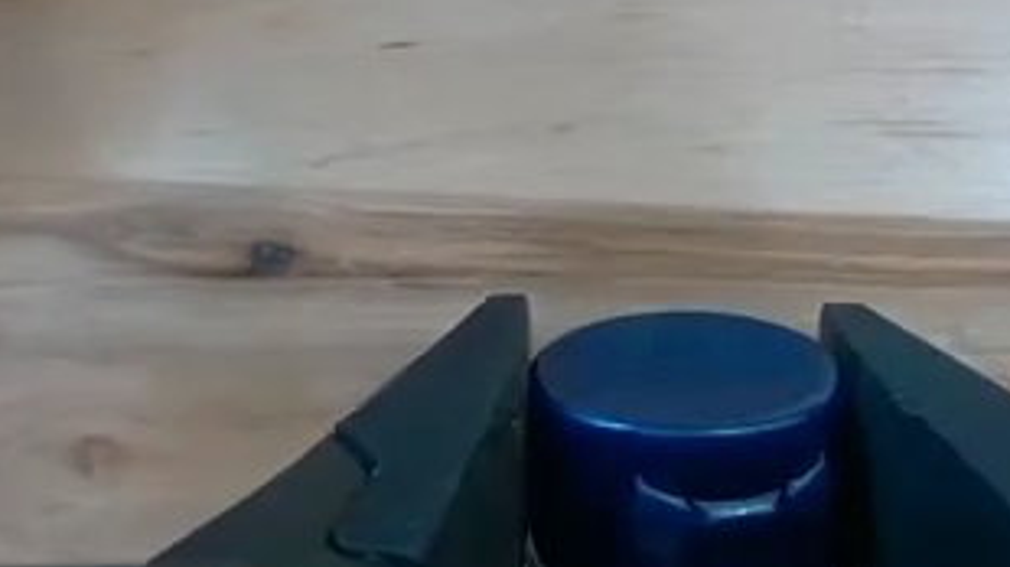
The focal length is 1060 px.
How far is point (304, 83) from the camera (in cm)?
11.6
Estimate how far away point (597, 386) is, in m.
0.089
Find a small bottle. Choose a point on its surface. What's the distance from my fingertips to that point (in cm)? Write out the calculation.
Where the fingertips would meet: pixel (668, 356), depth ≈ 11.0 cm
Small bottle: pixel (689, 562), depth ≈ 8.2 cm
Forward = object depth - fingertip depth = 8.2 - 11.0 = -2.8 cm
Right of the fingertips ≈ -0.1 cm
Down from the fingertips ≈ 1.1 cm
Total distance = √(forward² + right² + down²) = √((-2.8)² + (-0.1)² + 1.1²) = 3.0 cm
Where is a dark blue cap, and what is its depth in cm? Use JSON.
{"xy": [682, 402], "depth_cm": 8.6}
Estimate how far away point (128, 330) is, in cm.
11.9
